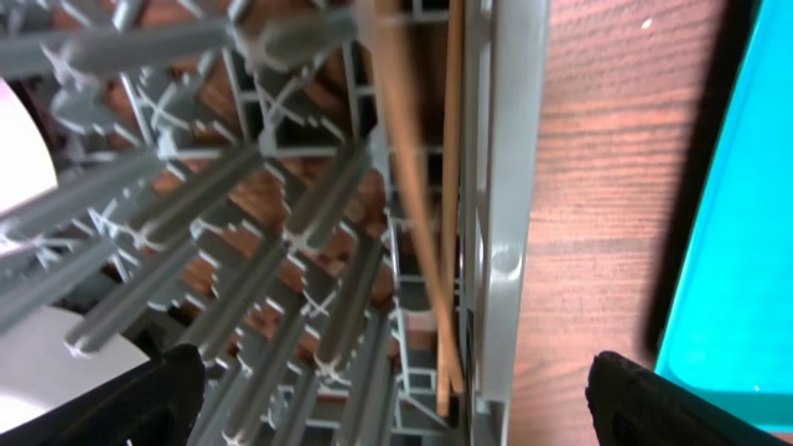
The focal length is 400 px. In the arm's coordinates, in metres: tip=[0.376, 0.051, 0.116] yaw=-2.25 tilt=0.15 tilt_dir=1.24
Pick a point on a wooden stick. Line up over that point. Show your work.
Wooden stick: at (450, 154)
Going straight down, the gripper lands at: (429, 188)
Offset right in the picture ≈ 0.009 m
Offset up in the picture ≈ 0.019 m
Picture right, in the arm's axes = (cos(yaw), sin(yaw)) = (cos(-2.25), sin(-2.25)) = (-0.628, -0.778)
Picture up, in the arm's axes = (-sin(yaw), cos(yaw)) = (0.778, -0.628)
Move = offset right * picture right + offset up * picture up = 0.009 * (-0.628, -0.778) + 0.019 * (0.778, -0.628) = (0.009, -0.019) m
Target = tip + move = (0.376, 0.051) + (0.009, -0.019) = (0.385, 0.032) m
Length of the move = sqrt(0.009^2 + (-0.019)^2) = 0.021 m
Lined up to begin with (within 0.02 m)? 0.021 >= 0.02, so no
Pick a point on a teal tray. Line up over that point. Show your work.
Teal tray: at (725, 358)
Going straight down, the gripper lands at: (429, 188)
Offset right in the picture ≈ 0.177 m
Offset up in the picture ≈ -0.105 m
Picture right, in the arm's axes = (cos(yaw), sin(yaw)) = (cos(-2.25), sin(-2.25)) = (-0.628, -0.778)
Picture up, in the arm's axes = (-sin(yaw), cos(yaw)) = (0.778, -0.628)
Move = offset right * picture right + offset up * picture up = 0.177 * (-0.628, -0.778) + (-0.105) * (0.778, -0.628) = (-0.193, -0.072) m
Target = tip + move = (0.376, 0.051) + (-0.193, -0.072) = (0.183, -0.021) m
Length of the move = sqrt((-0.193)^2 + (-0.072)^2) = 0.206 m
Lined up to begin with (within 0.02 m)? 0.206 >= 0.02, so no
